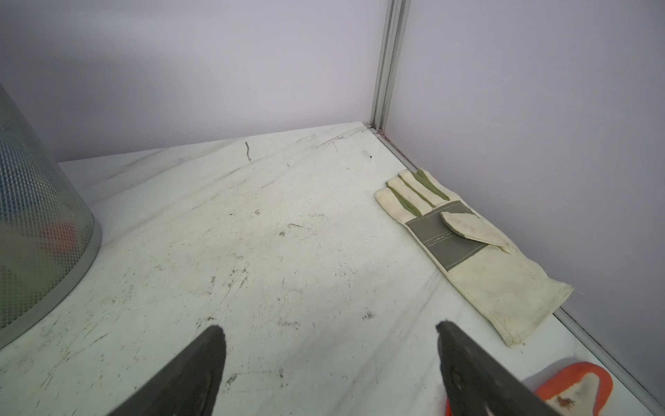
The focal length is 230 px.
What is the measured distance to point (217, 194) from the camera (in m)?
0.367

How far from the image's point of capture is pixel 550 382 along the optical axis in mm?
202

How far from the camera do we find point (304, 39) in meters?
0.450

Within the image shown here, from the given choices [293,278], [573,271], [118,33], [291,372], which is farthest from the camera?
[118,33]

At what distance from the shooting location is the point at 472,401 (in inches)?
2.97

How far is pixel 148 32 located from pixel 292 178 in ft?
1.012

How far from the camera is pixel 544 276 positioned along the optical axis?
0.957 ft

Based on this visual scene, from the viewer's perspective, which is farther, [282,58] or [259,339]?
[282,58]

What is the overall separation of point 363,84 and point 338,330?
499mm

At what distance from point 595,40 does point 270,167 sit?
1.420 feet

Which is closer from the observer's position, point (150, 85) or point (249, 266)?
point (249, 266)

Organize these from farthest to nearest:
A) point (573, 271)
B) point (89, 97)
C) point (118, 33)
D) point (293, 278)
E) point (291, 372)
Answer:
point (89, 97) > point (118, 33) > point (573, 271) > point (293, 278) > point (291, 372)

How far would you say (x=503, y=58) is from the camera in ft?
1.049

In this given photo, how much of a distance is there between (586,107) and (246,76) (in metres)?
0.501

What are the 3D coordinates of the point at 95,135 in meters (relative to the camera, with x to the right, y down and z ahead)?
(-0.422, -0.111, 0.422)

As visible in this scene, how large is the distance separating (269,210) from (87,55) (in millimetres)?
360

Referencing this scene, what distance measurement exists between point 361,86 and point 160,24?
388 mm

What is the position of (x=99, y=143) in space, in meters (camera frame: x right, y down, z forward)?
(-0.423, -0.099, 0.431)

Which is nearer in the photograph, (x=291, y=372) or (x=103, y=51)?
(x=291, y=372)

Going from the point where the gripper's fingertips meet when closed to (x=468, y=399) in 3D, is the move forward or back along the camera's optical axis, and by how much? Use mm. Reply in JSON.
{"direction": "back", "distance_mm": 18}

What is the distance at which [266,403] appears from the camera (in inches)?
7.59

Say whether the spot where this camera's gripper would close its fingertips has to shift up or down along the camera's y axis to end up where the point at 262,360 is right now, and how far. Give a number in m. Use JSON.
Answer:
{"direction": "down", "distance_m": 0.085}

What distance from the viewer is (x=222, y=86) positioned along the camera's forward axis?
1.475 feet

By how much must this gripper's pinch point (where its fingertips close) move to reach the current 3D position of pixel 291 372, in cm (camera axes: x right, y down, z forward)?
(-3.2, 9.2, 11.4)

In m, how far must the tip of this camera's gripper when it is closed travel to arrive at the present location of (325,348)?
0.152

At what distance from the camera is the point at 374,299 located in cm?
25.9

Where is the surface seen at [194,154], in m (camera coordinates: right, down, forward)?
(-0.256, -0.083, 0.445)
